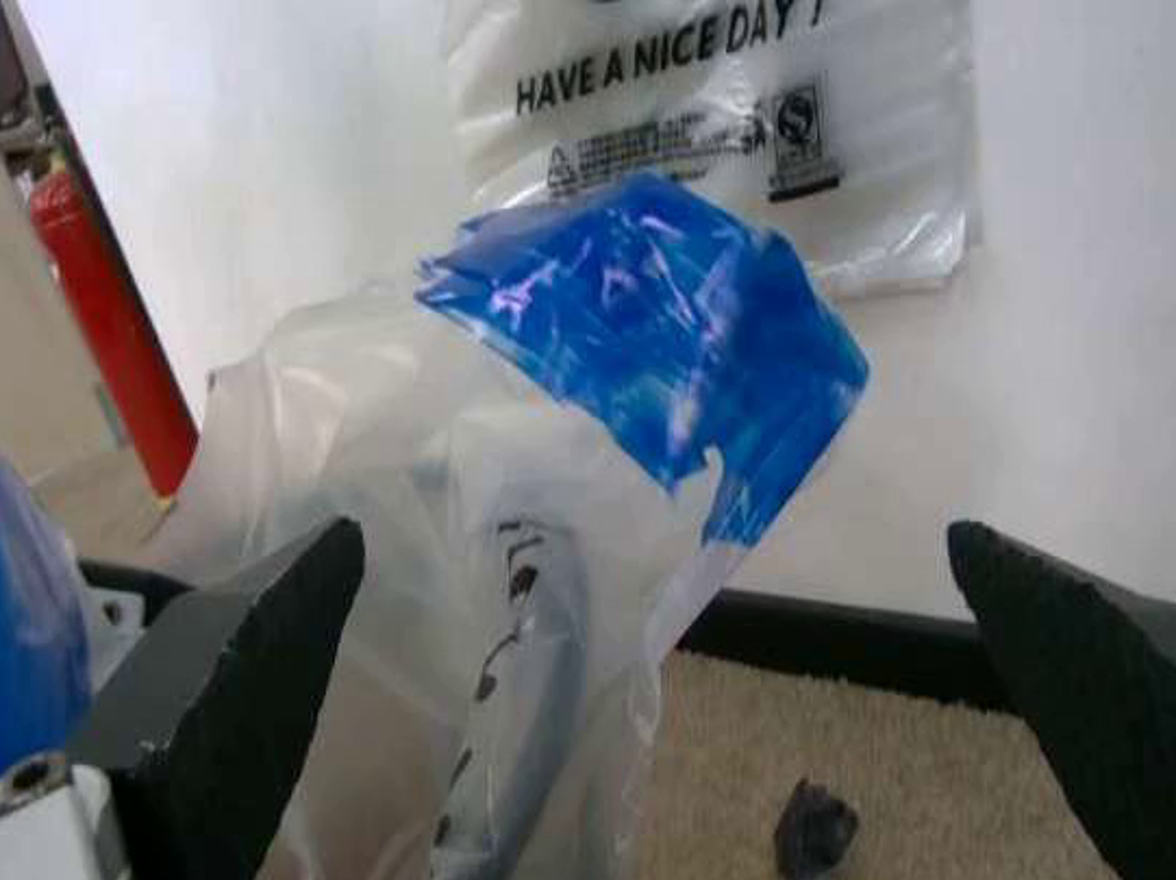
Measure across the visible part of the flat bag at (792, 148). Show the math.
Physical size ~ 31.4 cm
Edges: (464, 148), (974, 148)
Size in the image = 974 - 464 = 510 px
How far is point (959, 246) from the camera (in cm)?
36.5
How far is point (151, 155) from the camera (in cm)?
75.6
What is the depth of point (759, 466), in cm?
17.9
